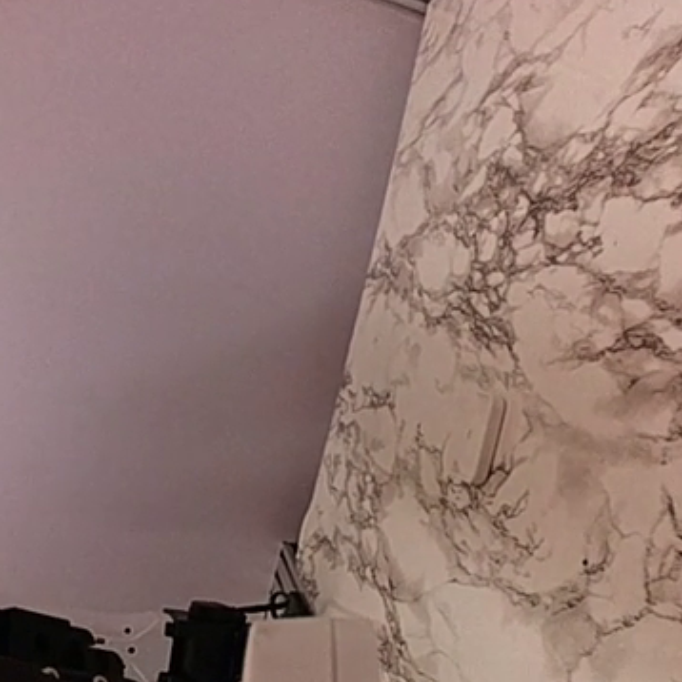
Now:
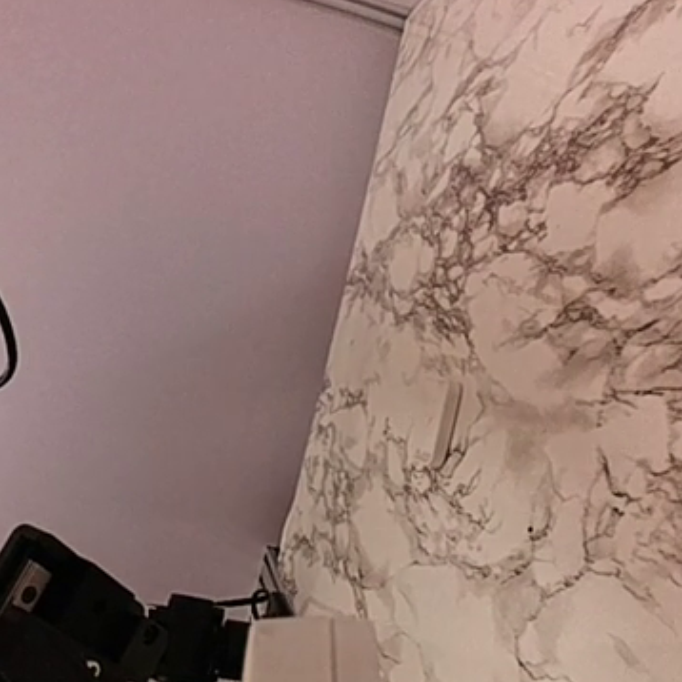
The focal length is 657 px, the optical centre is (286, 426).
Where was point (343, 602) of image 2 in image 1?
[372, 611]
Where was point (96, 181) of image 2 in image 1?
[106, 169]
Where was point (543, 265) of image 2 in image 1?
[599, 283]
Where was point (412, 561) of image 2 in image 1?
[450, 578]
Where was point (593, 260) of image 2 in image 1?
[657, 285]
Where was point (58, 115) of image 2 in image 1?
[66, 100]
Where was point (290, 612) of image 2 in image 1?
[309, 614]
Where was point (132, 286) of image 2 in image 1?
[145, 278]
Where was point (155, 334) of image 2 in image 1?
[169, 327]
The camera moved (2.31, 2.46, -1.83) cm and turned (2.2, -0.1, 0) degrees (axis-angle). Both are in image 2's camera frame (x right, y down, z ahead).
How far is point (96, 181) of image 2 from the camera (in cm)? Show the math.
In image 1: (106, 169)
Lens distortion: too large to triangulate
Estimated depth ~ 74.4 cm
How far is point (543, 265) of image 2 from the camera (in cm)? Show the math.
In image 1: (599, 283)
Lens distortion: too large to triangulate
Estimated depth ~ 32.1 cm
